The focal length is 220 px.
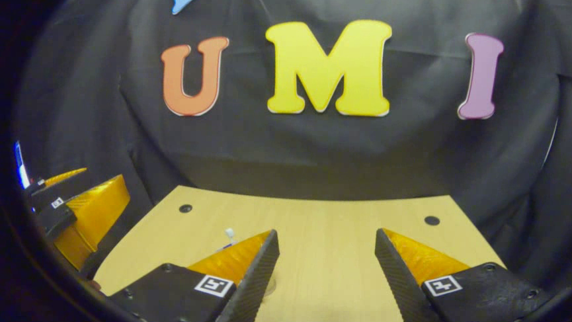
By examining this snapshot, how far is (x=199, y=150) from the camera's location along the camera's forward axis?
734mm

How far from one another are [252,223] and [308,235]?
18.8cm

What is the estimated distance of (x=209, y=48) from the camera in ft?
1.900

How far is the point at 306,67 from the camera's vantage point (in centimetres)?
53.3

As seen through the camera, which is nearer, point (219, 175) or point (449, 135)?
point (449, 135)

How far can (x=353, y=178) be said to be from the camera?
0.652 m

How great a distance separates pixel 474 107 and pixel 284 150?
24.29 inches

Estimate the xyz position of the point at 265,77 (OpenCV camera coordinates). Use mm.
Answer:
(-69, -274, 581)

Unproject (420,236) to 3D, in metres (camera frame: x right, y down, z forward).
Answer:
(0.395, 0.279, 0.518)

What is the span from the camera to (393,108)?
1.687 ft

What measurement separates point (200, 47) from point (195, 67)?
79 mm

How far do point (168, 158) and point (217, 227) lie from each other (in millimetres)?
381

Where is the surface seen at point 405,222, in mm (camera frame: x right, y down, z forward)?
(378, 242, 590)

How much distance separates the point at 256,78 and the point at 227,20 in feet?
0.881

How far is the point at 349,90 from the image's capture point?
527mm

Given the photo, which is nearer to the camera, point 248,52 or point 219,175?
point 248,52

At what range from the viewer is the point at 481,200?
55.5cm

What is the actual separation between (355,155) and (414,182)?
0.237m

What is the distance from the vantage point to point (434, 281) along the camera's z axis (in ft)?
0.202

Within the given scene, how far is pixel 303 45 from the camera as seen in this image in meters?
0.509

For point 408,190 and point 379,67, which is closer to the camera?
point 379,67
